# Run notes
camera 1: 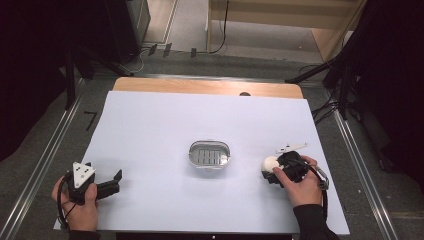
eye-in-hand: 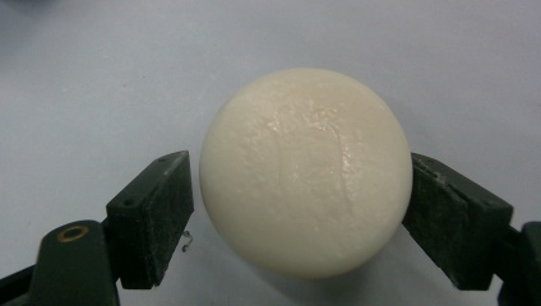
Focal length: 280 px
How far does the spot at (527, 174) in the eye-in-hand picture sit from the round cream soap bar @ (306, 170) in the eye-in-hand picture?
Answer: The distance from the round cream soap bar @ (306, 170) in the eye-in-hand picture to the spot at (527, 174) in the eye-in-hand picture is 10.2 cm.
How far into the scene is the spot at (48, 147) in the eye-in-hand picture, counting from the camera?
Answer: The distance between the lens and the spot at (48, 147) in the eye-in-hand picture is 12.3 cm.
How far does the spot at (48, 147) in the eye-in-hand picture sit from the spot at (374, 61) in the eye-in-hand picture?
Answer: The spot at (374, 61) in the eye-in-hand picture and the spot at (48, 147) in the eye-in-hand picture are 15.1 cm apart.
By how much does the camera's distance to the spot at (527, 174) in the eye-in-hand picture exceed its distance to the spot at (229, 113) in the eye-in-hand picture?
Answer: The extra depth of the spot at (527, 174) in the eye-in-hand picture over the spot at (229, 113) in the eye-in-hand picture is 2.4 cm.
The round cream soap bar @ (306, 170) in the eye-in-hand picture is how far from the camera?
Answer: The range from the camera to the round cream soap bar @ (306, 170) in the eye-in-hand picture is 6.7 cm.
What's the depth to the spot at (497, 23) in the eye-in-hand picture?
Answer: The spot at (497, 23) in the eye-in-hand picture appears at a camera distance of 12.2 cm.
